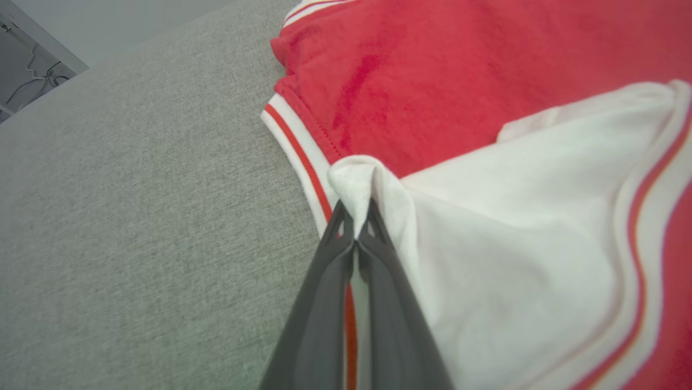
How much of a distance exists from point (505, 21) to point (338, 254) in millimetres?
140

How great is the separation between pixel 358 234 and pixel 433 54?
0.096 meters

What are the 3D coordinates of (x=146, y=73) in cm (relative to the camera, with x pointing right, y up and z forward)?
(-14.5, 8.1, 18.6)

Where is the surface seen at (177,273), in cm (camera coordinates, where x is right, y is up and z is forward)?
(-7.0, -3.6, 10.7)

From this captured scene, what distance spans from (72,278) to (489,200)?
0.185 meters

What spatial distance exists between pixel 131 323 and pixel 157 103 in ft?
0.416

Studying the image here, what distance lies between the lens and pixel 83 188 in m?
0.141

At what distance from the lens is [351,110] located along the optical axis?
11.5 cm

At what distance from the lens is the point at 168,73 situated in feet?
0.580

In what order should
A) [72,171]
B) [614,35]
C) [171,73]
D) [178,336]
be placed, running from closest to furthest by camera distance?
[178,336], [614,35], [72,171], [171,73]

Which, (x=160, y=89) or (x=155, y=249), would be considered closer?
(x=155, y=249)

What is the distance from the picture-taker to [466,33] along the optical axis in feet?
0.422

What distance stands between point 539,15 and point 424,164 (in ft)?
0.355

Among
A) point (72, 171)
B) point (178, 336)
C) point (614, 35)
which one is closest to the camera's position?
point (178, 336)

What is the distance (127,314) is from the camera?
0.339ft

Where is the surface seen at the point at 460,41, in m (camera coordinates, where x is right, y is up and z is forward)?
(0.056, 0.070, 0.127)

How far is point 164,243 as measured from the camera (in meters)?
0.114

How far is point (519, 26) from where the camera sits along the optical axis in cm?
12.7

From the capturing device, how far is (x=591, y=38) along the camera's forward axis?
4.67 inches

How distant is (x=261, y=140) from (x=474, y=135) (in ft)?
0.315

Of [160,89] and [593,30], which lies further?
[160,89]

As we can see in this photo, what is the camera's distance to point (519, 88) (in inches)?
4.39

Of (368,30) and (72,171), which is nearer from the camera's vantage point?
(368,30)
